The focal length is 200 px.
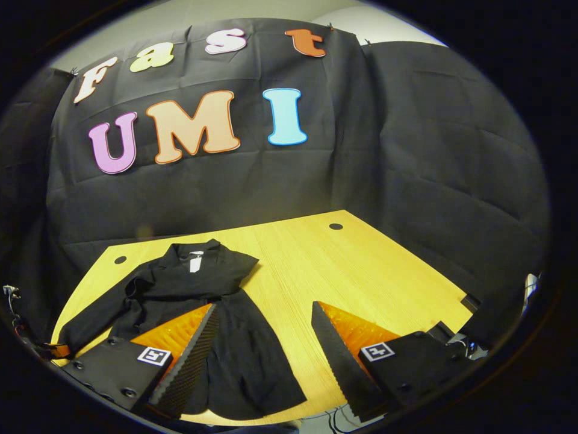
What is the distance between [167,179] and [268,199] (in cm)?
43.0

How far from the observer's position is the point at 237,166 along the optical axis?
746 mm

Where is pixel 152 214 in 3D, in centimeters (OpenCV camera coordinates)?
(-57.7, -2.6, 70.6)

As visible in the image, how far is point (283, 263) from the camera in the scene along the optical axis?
0.511 m

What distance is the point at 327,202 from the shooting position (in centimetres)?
88.1

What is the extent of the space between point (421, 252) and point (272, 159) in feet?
2.876

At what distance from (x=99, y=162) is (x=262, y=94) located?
0.784 metres

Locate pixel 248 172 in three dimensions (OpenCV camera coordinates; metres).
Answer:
(-0.153, -0.206, 0.763)

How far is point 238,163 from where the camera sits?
2.439 ft

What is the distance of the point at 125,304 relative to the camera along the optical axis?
0.288 meters

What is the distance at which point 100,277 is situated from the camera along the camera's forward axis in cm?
36.4

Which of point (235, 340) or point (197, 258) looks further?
point (197, 258)

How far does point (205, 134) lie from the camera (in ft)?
2.191

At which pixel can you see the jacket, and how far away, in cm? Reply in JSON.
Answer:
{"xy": [238, 355], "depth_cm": 22.7}

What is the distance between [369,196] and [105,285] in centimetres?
114.2

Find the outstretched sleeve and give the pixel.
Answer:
[100,319]

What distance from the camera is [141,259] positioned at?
496 mm

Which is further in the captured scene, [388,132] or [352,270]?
[388,132]

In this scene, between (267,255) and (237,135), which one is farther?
(237,135)
